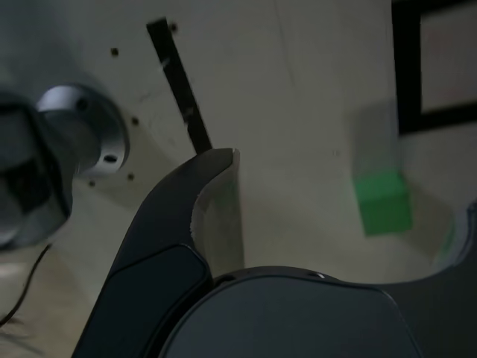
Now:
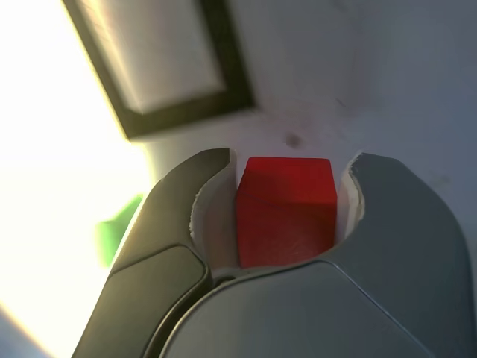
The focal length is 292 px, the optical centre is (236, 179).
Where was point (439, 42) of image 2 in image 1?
out of view
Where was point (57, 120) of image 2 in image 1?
[333, 118]
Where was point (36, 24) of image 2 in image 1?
[353, 44]
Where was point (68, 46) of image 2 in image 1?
[376, 61]
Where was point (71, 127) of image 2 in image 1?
[344, 124]
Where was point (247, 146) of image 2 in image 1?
out of view
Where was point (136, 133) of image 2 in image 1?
[406, 129]
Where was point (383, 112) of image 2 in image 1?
out of view
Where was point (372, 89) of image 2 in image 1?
out of view
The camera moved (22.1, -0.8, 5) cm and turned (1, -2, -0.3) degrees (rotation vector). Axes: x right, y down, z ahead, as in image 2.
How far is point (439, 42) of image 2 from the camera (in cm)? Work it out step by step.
Match in image 1: out of view, so can't triangulate
Depth by eye ≈ 13.1 cm
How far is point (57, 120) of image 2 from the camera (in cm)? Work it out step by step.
Match in image 1: (333, 118)
Lens distortion: small
With the camera's turn undone = (333, 118) rotated by (-1, 2, 0.3) degrees = (344, 123)
Disparity in x = 344 - 57 = 287 px
Pixels from centre = 344 - 236 = 108 px
Depth = (focal length · move right - pixels from centre · move ahead) / disparity = (292 · 22.1 - 108 · 5) / 287 = (6453.2 - 540) / 287 = 5913.2 / 287 = 20.6 cm
